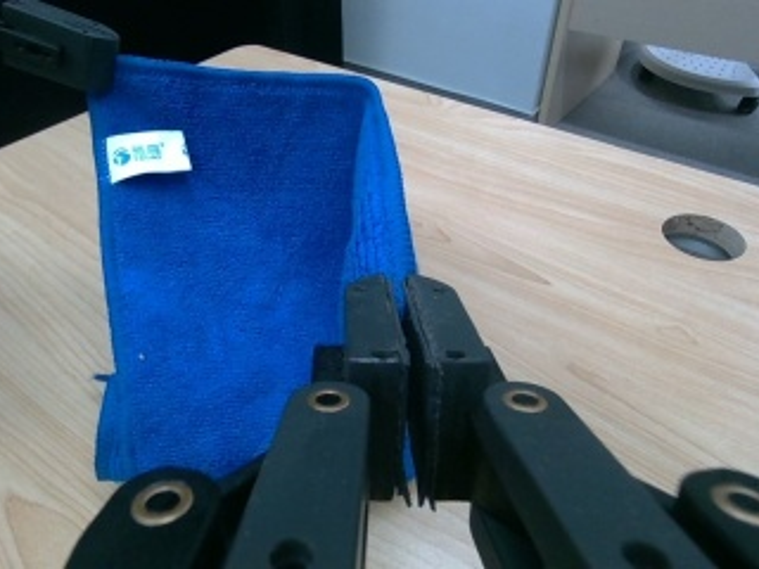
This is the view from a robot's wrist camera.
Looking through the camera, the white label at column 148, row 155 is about 22 centimeters away.
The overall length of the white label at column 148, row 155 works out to 3 centimeters.
